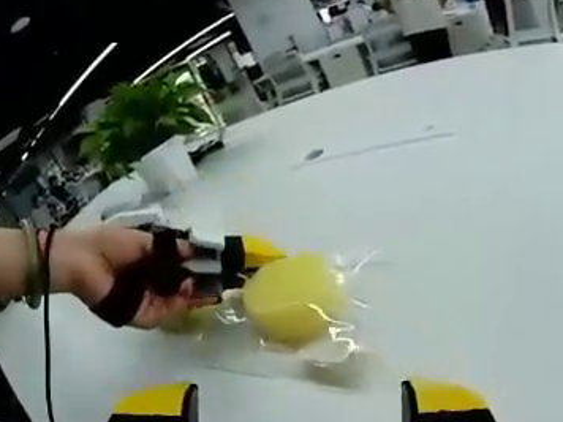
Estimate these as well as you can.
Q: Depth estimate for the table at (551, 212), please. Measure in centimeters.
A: 23.0
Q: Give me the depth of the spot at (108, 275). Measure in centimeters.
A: 24.8
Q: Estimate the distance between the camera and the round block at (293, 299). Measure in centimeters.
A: 24.5
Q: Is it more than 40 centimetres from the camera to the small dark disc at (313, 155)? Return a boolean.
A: True
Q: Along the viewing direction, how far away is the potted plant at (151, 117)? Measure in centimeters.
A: 76.6
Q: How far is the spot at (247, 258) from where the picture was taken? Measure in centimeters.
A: 31.5
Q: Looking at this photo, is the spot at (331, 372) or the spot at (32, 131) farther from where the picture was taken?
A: spot at (32, 131)
